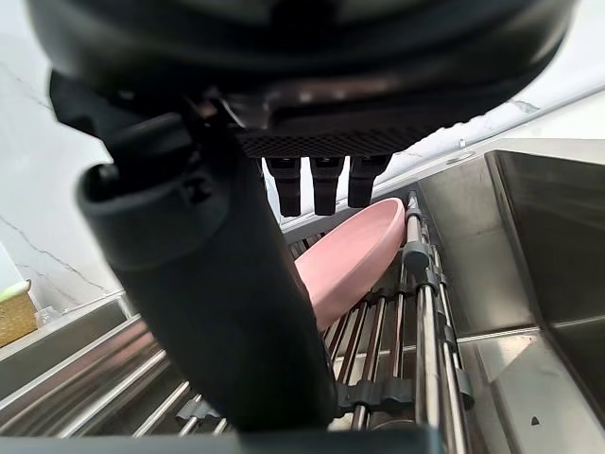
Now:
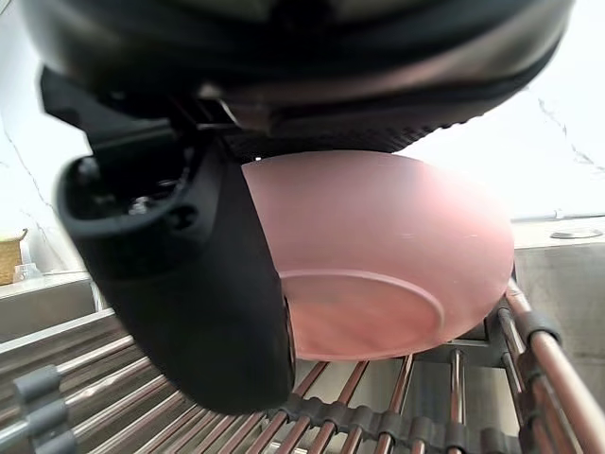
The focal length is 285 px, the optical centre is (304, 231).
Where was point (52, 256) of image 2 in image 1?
[62, 297]
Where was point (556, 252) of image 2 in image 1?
[445, 173]
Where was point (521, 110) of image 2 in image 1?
hidden
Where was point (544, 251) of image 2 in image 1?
[438, 175]
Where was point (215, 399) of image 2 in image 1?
on the gripper
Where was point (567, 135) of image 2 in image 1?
hidden
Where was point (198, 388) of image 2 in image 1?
on the gripper
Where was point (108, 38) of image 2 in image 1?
on the gripper
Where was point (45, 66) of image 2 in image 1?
on the gripper
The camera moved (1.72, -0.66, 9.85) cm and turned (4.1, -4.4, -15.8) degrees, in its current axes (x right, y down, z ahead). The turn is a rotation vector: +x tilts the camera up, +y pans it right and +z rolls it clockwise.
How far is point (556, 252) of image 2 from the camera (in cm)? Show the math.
Same point in image 1: (445, 173)
Lens distortion: small
Without the rotation = (445, 173) rotated by (-4.1, 4.4, 15.8) degrees = (480, 237)
Shift in x = 480 - 556 = -76 px
Pixels from centre = 480 - 304 = 176 px
Depth = (focal length × move right - pixels from centre × move ahead) / shift = (285 × 1.72 - 176 × 9.85) / (-76) = (490.2 - 1733.6) / (-76) = -1243.4 / (-76) = 16.4 cm
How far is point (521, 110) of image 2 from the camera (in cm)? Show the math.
Same point in image 1: hidden, so can't triangulate
Depth ≈ 28.5 cm
